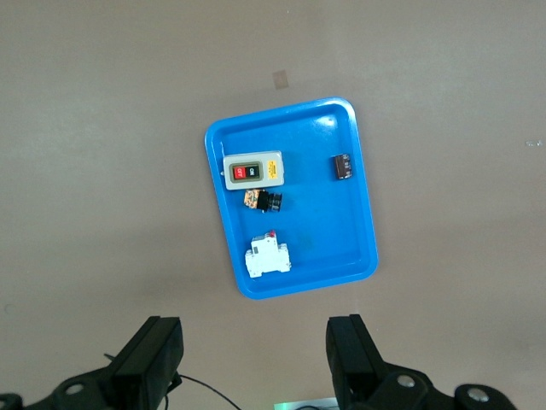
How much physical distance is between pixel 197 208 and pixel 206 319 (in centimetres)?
22.2

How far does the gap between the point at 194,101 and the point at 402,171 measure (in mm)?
398

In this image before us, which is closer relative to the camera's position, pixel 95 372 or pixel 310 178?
pixel 95 372

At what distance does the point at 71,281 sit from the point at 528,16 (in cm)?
95.9

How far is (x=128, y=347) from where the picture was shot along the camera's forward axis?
0.171m

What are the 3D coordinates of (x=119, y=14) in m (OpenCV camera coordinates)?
(-0.267, -0.333, 0.561)

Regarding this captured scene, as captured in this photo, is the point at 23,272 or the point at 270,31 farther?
the point at 23,272

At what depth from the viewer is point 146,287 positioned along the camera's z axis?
645 mm

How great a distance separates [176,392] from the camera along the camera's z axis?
2.246 ft

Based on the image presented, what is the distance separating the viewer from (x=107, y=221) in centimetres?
62.2

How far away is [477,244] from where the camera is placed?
2.071 ft

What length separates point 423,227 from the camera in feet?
2.053

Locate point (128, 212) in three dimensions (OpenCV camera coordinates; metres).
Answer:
(-0.277, 0.007, 0.619)

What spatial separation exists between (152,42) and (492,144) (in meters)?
0.635

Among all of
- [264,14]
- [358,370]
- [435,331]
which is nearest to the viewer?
[358,370]

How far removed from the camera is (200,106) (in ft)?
1.927

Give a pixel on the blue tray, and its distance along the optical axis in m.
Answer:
[333,222], 0.624 m

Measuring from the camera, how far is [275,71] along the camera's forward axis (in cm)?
57.8
